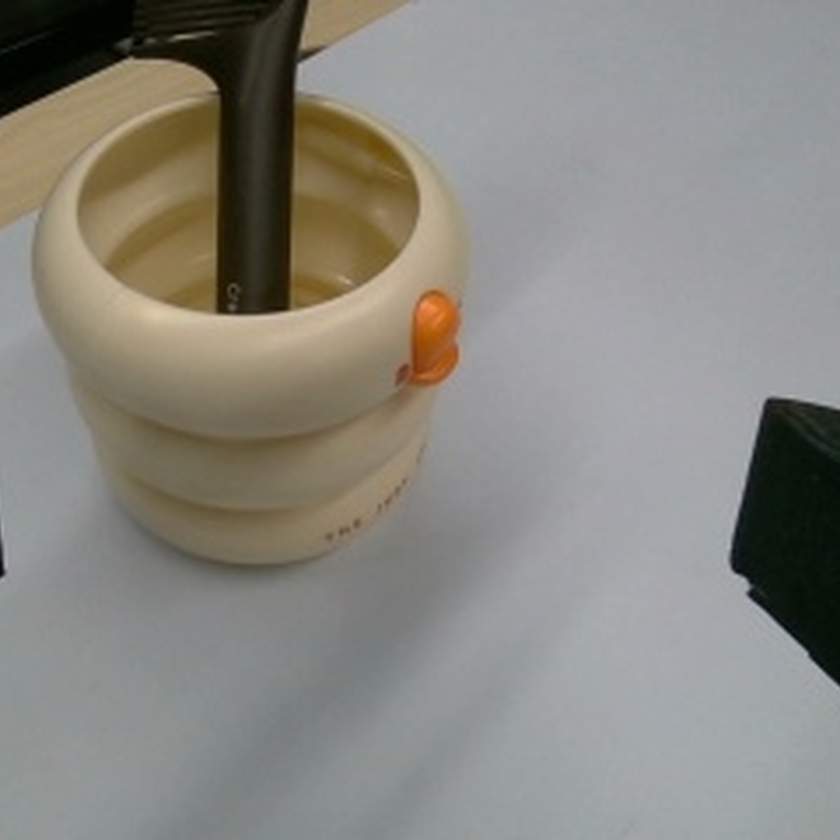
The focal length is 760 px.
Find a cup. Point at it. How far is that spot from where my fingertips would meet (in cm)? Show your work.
Where the fingertips would meet: pixel (379, 433), depth ≈ 11.2 cm
Cup: pixel (257, 411), depth ≈ 16.0 cm
Forward = object depth - fingertip depth = 16.0 - 11.2 = 4.8 cm
Right of the fingertips ≈ -2.1 cm
Down from the fingertips ≈ -0.4 cm
Total distance = sqrt(forward^2 + right^2 + down^2) = sqrt(4.8^2 + (-2.1)^2 + (-0.4)^2) = 5.3 cm
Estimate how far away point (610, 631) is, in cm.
21.7
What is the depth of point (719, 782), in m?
0.194
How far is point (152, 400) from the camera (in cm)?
16.3
